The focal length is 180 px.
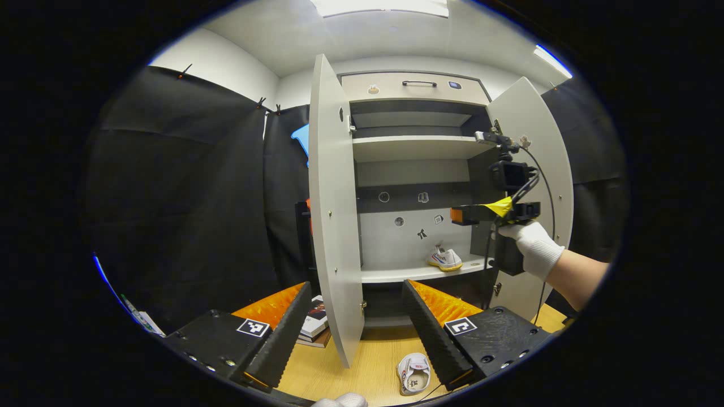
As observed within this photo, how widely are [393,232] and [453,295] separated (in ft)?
1.256

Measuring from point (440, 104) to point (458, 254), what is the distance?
0.666 meters

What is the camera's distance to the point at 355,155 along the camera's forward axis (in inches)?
23.51

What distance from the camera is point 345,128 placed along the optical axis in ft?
1.243

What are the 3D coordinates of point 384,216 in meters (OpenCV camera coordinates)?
(0.096, 0.043, 0.706)

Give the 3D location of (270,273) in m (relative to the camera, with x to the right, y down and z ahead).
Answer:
(-0.522, 0.437, 0.885)

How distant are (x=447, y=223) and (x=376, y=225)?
0.970ft

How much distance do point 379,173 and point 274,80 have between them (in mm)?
1691

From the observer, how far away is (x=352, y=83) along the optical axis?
434 millimetres

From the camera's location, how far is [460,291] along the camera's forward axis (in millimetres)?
561

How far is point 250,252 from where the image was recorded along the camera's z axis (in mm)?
793

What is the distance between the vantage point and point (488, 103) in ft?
1.271

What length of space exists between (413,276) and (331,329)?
0.953ft

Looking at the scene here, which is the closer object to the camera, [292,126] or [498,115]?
[498,115]

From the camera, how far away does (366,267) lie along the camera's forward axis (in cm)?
63.1

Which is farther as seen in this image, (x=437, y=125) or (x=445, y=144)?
(x=437, y=125)

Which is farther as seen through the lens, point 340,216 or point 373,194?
point 373,194

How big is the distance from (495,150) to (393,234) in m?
0.526

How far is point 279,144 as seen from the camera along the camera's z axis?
3.065 ft

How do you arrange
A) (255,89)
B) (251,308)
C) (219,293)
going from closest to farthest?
(251,308)
(219,293)
(255,89)

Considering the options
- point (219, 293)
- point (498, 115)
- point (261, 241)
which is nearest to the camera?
point (498, 115)

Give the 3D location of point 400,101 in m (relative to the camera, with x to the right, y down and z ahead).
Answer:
(0.119, -0.355, 0.441)

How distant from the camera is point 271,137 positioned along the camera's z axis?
93.1 cm
